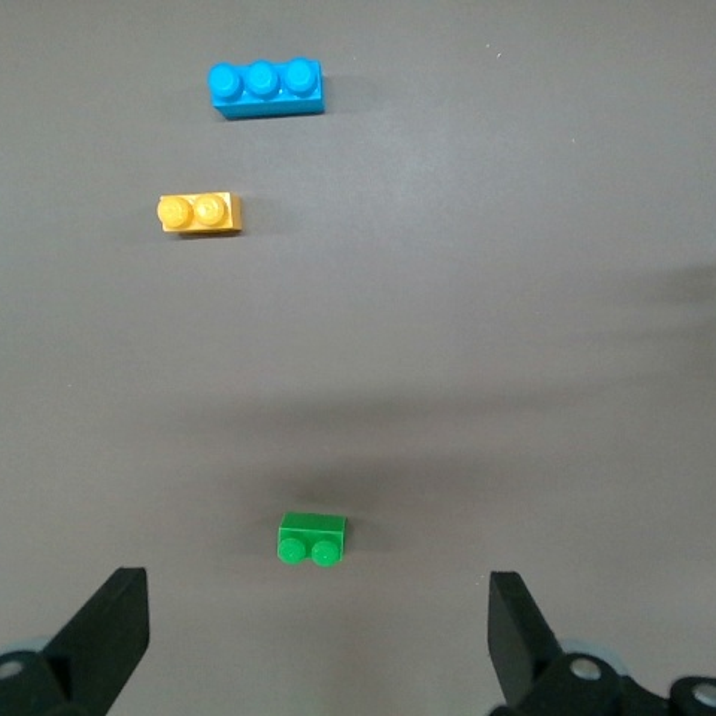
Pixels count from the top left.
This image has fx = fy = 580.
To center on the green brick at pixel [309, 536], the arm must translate left.
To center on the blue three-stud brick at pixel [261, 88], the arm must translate left.
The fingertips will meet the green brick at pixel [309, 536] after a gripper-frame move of 3.7 cm left, 13.6 cm down and 37.9 cm forward.
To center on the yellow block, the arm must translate left.
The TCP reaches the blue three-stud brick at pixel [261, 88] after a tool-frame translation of 7.0 cm left, 26.3 cm up and 33.8 cm forward.
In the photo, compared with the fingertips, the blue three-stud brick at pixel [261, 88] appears higher.
